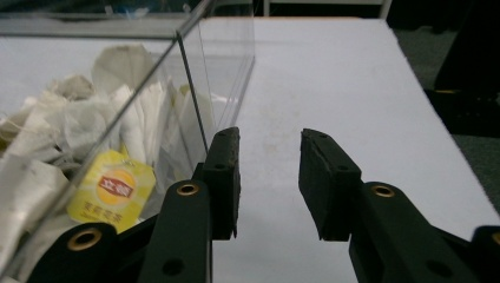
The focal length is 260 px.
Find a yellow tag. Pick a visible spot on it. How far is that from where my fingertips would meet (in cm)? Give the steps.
Where the fingertips would meet: at (269, 156), depth ≈ 11.2 cm
Yellow tag: at (118, 182), depth ≈ 11.4 cm
Ahead = object depth − fingertip depth = 11.4 − 11.2 = 0.2 cm
Right of the fingertips ≈ -6.7 cm
Down from the fingertips ≈ 1.2 cm
Total distance = √(ahead² + right² + down²) = √(0.2² + (-6.7)² + 1.2²) = 6.8 cm
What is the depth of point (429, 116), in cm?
23.0
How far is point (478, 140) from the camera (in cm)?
105.1
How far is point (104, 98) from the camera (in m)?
0.14
